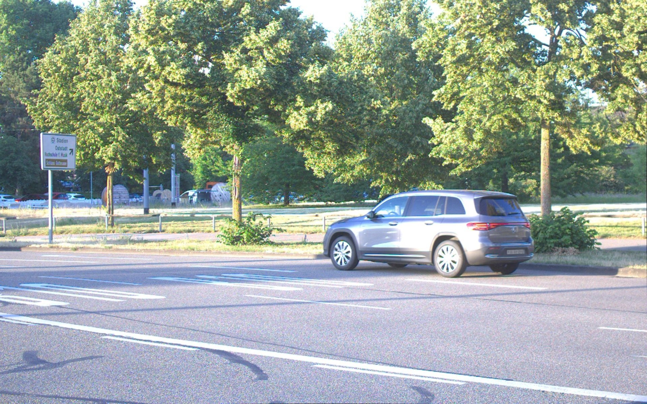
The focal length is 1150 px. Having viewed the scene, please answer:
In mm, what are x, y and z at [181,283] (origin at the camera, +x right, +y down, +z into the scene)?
(-2418, 1472, 19951)

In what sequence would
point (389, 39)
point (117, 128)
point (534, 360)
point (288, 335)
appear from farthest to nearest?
1. point (117, 128)
2. point (389, 39)
3. point (288, 335)
4. point (534, 360)

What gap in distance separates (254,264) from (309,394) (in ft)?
54.6

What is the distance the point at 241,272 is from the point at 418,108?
16045mm

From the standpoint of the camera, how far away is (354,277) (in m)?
21.6

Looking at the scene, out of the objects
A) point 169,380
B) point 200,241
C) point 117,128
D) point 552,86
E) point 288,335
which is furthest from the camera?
point 117,128

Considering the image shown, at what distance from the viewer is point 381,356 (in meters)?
11.0

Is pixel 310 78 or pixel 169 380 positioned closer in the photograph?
pixel 169 380

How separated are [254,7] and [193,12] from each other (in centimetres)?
175

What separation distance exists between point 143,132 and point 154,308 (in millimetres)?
30790

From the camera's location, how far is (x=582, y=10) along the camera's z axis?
25.3m

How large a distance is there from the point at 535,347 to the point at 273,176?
222 ft

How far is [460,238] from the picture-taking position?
71.2 feet

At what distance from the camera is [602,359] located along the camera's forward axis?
10.8 m

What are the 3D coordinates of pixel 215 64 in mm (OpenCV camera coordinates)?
(-2981, -3733, 32414)

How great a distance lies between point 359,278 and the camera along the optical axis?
2120 cm

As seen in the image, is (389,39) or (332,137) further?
(389,39)

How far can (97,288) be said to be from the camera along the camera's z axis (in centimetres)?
1874

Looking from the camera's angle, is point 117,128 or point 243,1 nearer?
point 243,1

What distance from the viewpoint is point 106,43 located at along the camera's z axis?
4477 centimetres

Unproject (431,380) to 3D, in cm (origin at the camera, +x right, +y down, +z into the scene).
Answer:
(91, 150, 954)

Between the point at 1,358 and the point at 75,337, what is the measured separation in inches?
67.5

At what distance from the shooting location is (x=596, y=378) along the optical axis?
31.6 feet
